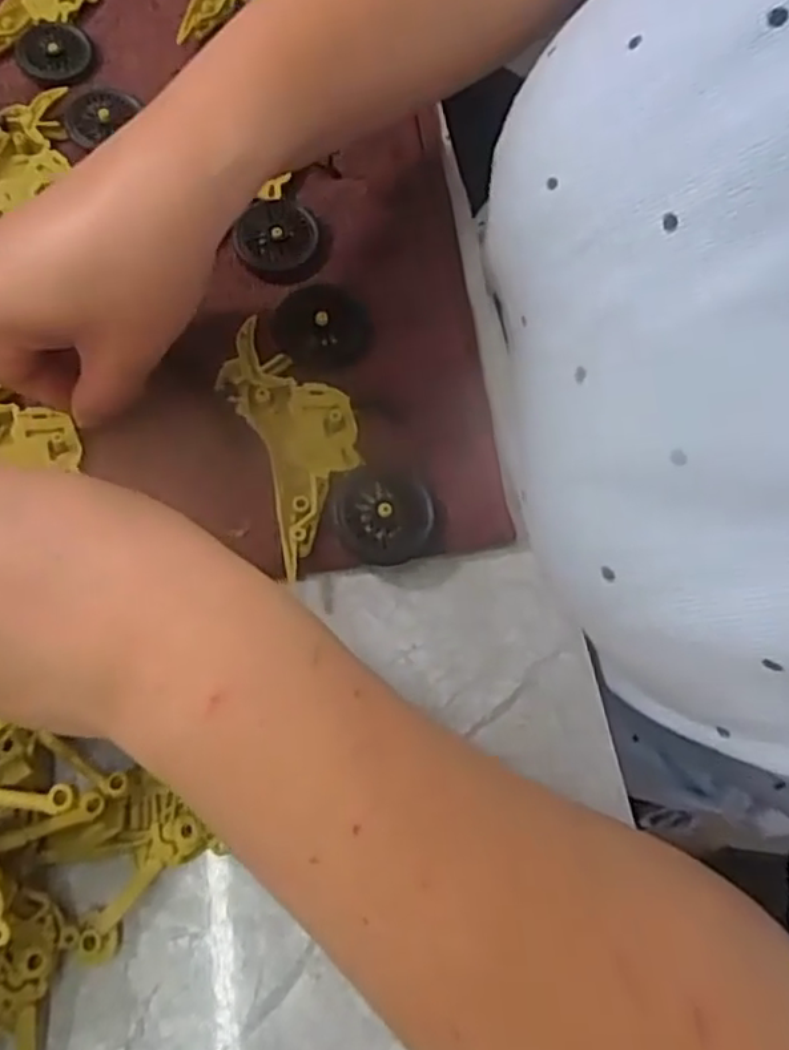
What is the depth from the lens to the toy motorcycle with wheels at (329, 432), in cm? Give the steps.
Edges: (248, 319), (420, 557)
True size parallel to the image plane ≈ 11.4 cm
Size in pixels = √((420 − 248)² + (557 − 319)²) = 294 px
Focal length ≈ 810 px
Depth = focal length × true size / size in pixels = 810 × 11.4 / 294 = 31.4 cm
